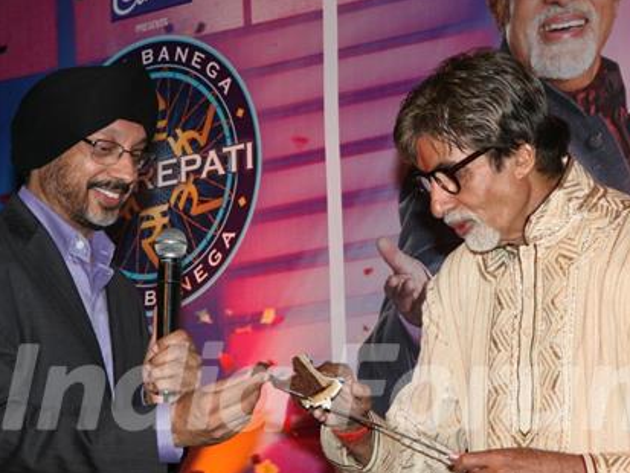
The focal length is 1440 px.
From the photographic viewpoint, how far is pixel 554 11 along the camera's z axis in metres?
4.70

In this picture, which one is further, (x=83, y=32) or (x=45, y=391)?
(x=83, y=32)

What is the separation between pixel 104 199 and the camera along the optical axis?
3503 mm

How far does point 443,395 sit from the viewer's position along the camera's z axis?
3.06 metres

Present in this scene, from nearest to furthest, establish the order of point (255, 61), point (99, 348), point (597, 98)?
point (99, 348) < point (597, 98) < point (255, 61)

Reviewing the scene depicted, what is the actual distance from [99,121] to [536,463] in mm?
1470

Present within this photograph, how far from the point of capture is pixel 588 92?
15.2 ft

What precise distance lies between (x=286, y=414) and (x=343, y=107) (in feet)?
3.68

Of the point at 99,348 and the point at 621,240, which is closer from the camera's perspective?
the point at 621,240

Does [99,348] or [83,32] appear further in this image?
[83,32]

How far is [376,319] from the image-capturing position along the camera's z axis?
4964mm

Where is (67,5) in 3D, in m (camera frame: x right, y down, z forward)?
(-1.02, -0.95, 5.99)

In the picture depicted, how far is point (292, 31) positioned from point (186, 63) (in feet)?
1.66

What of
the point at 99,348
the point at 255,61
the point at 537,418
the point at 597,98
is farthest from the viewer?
the point at 255,61

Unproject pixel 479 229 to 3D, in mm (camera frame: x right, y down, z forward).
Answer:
(341, -14, 2962)

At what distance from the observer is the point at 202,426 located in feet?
10.1

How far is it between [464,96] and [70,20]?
337 centimetres

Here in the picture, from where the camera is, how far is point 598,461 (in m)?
2.59

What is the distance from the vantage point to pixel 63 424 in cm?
312

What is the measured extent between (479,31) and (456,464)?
2.48 metres

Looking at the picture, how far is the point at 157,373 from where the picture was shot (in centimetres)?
308

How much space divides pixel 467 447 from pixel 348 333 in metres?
1.95

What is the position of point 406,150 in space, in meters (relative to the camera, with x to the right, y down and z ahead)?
(0.19, -0.18, 3.04)
